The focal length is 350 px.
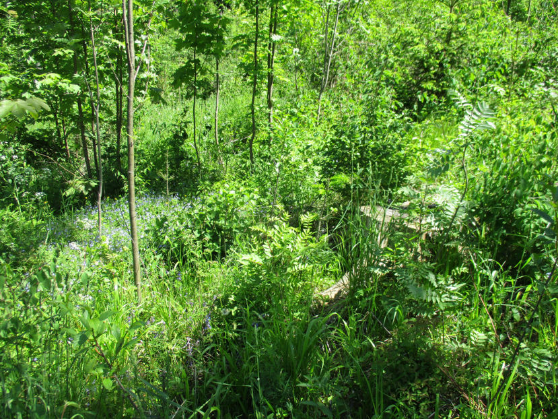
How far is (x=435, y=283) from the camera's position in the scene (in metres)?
1.76

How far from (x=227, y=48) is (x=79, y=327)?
4.73 meters

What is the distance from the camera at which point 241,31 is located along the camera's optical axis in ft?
34.9

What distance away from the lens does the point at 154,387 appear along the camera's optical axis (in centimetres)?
148

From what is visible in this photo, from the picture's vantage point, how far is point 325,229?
3.25m

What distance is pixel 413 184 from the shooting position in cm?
242

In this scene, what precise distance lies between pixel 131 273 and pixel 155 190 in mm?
2625

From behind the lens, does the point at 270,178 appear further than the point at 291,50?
No

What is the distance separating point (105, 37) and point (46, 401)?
9.12 feet

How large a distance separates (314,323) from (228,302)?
670 mm

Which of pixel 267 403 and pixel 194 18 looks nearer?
pixel 267 403

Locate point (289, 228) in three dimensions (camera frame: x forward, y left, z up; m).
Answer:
(2.35, -0.07, -0.13)

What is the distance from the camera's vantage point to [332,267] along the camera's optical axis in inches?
105

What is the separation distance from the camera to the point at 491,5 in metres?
6.11

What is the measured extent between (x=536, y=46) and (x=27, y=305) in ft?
26.3

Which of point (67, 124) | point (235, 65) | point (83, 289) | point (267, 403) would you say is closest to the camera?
point (267, 403)

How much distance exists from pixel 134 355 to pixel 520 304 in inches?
85.5

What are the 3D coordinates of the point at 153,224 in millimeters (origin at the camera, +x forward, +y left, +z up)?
(3381, 1224, -148)

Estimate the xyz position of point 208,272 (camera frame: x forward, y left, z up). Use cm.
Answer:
(275, 56, -50)

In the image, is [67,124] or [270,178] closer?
[270,178]

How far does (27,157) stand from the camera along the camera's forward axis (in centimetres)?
529

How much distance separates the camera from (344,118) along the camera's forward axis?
12.8 ft

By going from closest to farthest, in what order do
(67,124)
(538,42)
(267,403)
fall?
(267,403) → (67,124) → (538,42)
